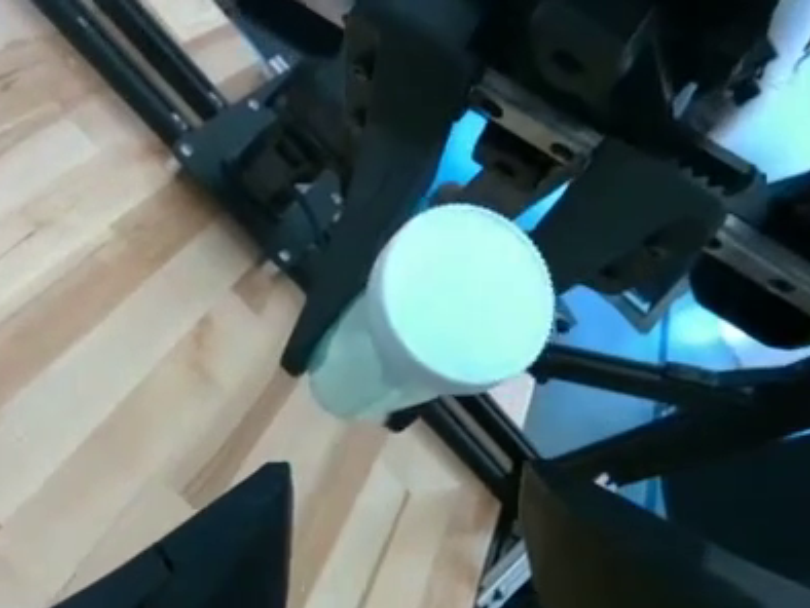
You point straight at the white cap after moving 5 mm right and 36 mm up.
